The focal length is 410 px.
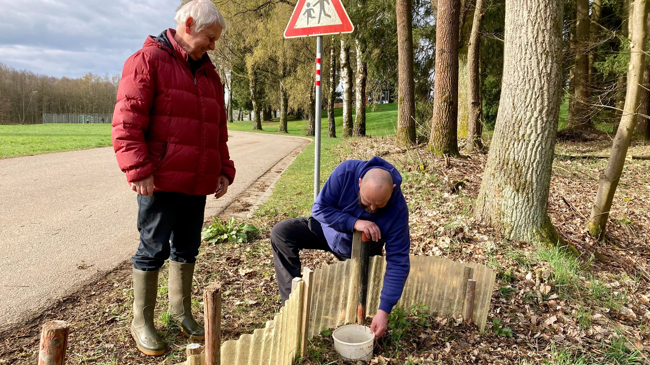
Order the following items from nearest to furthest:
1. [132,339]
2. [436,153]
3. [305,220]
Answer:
[132,339] → [305,220] → [436,153]

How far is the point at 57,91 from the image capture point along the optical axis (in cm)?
6663

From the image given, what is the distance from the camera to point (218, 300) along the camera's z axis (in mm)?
1665

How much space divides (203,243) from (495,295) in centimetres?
289

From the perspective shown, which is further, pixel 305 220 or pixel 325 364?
pixel 305 220

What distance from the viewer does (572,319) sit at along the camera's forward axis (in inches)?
126

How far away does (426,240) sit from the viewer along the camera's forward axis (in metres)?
4.47

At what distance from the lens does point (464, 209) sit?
5.23 m

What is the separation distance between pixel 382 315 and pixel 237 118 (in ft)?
201

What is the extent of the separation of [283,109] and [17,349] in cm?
2981

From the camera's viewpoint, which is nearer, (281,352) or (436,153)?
(281,352)

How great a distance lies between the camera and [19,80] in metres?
62.1

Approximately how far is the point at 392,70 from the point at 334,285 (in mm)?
15269

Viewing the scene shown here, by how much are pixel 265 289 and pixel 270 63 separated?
2795 centimetres

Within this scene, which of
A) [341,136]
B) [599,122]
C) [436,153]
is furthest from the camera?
[341,136]

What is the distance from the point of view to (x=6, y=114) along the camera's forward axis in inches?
2181

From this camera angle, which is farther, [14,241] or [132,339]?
[14,241]

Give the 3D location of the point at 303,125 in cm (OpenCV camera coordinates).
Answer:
(-199, -532, 3831)

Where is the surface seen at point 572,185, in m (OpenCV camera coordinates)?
(4.66, 0.06, 7.78)

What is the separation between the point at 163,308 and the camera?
9.90 ft

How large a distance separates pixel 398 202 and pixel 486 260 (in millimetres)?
1732

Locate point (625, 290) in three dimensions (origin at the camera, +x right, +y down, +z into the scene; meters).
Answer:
(2.77, 1.00, 3.80)

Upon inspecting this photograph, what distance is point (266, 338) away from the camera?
197cm
